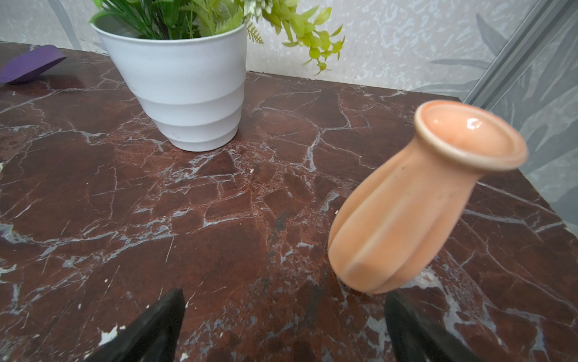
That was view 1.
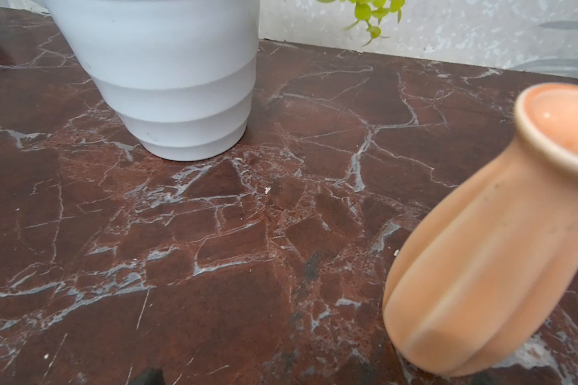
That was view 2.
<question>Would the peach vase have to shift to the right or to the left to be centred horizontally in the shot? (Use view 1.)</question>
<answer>left</answer>
